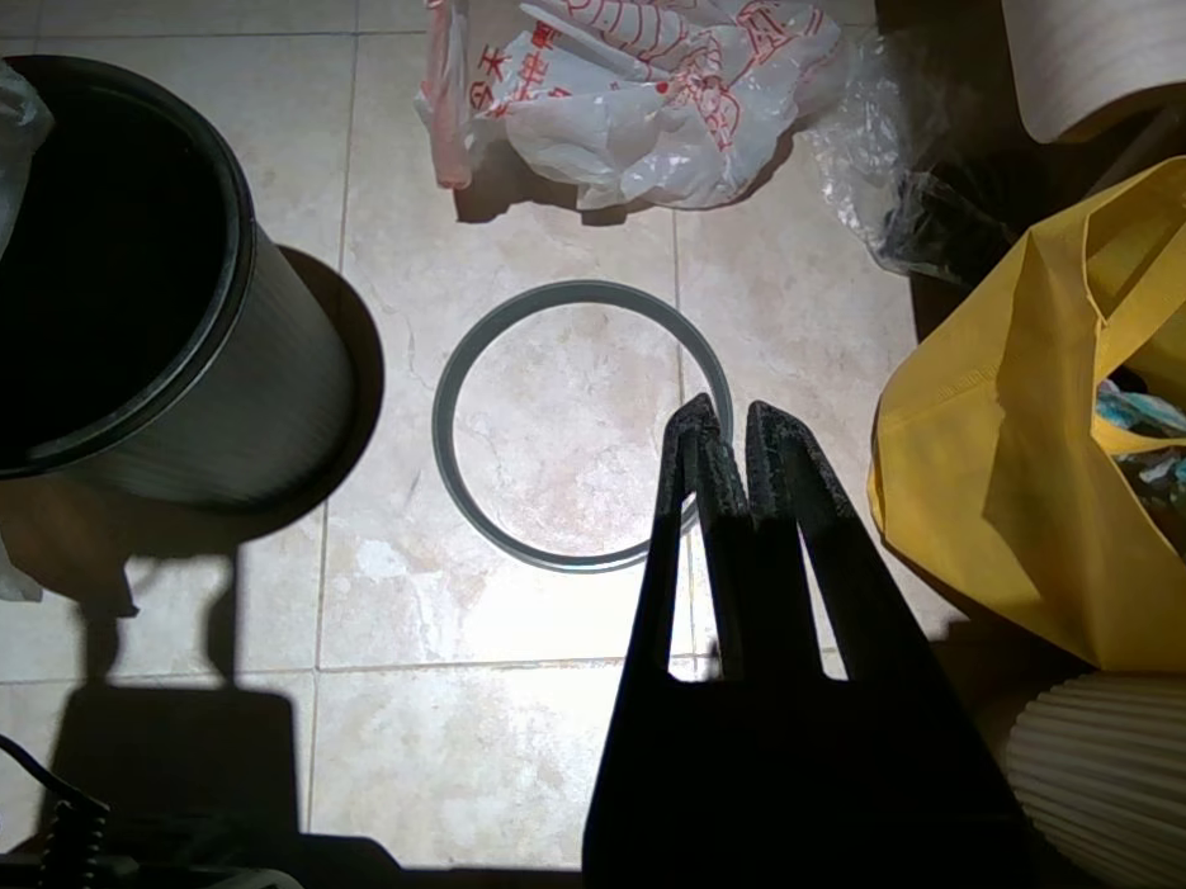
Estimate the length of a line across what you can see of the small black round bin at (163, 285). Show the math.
Actual span ≈ 21.9 cm
Endpoints: (92, 482), (218, 134)
Span in the image = √((218 − 92)² + (482 − 134)²) = 370 px
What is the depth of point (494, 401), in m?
0.749
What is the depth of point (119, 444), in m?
0.452
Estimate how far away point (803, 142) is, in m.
0.862
